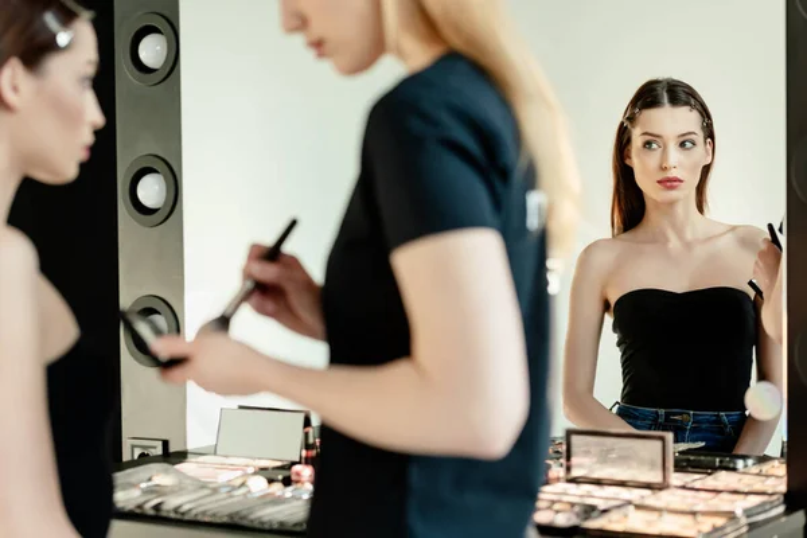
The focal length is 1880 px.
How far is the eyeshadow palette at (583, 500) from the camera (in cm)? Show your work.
Endpoints: (537, 500), (627, 504)
True size ≈ 11.5 cm
Apparent size = √((627 - 537)² + (504 - 500)²) = 90 px
Distance from the camera = focal length · true size / apparent size = 1880 · 11.5 / 90 = 240.2 cm
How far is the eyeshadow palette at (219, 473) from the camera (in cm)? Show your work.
Endpoints: (174, 465), (254, 471)
True size ≈ 11.0 cm
Apparent size = √((254 - 174)² + (471 - 465)²) = 80 px
Distance from the camera = focal length · true size / apparent size = 1880 · 11.0 / 80 = 258.5 cm
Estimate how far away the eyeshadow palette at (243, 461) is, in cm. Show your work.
Endpoints: (187, 458), (284, 466)
True size ≈ 13.7 cm
Apparent size = √((284 - 187)² + (466 - 458)²) = 97 px
Distance from the camera = focal length · true size / apparent size = 1880 · 13.7 / 97 = 265.5 cm
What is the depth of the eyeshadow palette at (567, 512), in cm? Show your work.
Endpoints: (535, 506), (601, 512)
True size ≈ 8.1 cm
Apparent size = √((601 - 535)² + (512 - 506)²) = 66 px
Distance from the camera = focal length · true size / apparent size = 1880 · 8.1 / 66 = 230.7 cm
